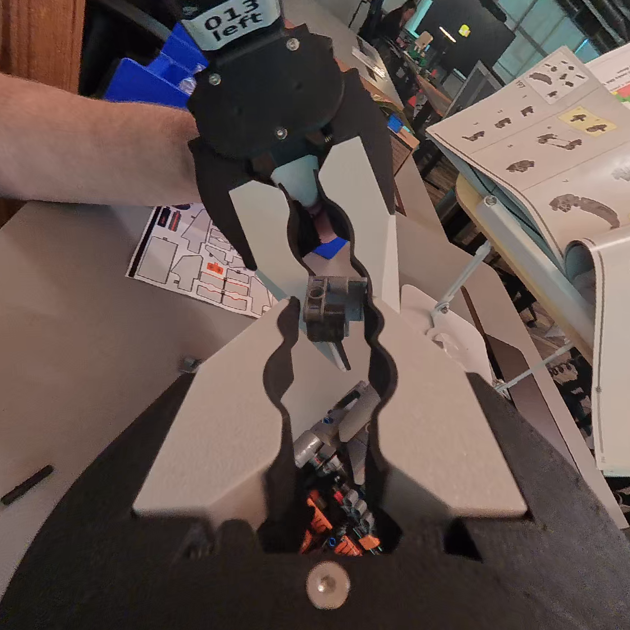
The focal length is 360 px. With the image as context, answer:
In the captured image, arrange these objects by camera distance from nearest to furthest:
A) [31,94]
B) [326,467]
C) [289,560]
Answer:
1. [289,560]
2. [326,467]
3. [31,94]

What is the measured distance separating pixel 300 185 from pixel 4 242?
236 mm

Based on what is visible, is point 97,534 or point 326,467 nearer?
point 97,534

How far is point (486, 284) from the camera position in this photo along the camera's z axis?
2.474 ft

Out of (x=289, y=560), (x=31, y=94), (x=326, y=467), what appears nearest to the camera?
(x=289, y=560)

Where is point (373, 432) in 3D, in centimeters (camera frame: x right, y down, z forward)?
(1.3, 2.5, 7.5)

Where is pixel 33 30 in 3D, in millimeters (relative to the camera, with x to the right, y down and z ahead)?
(-348, -352, 494)

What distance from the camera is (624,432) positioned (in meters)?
0.28

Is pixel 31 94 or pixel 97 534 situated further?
pixel 31 94

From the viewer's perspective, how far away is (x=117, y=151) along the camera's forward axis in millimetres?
281

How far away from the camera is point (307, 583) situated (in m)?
0.05

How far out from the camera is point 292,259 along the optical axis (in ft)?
0.57

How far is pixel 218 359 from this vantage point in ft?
0.32

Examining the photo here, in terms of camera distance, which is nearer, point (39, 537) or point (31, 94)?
point (39, 537)

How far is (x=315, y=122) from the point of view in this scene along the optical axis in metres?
0.17

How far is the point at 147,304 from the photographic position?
309 mm

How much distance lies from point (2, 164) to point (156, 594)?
0.35m

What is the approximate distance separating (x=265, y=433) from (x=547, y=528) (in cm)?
5.4

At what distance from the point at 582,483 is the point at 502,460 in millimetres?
14

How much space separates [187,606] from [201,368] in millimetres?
56

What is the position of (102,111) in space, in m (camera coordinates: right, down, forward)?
(-0.152, -0.146, 0.281)

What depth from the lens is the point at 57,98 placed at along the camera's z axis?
285mm

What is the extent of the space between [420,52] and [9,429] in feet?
20.64
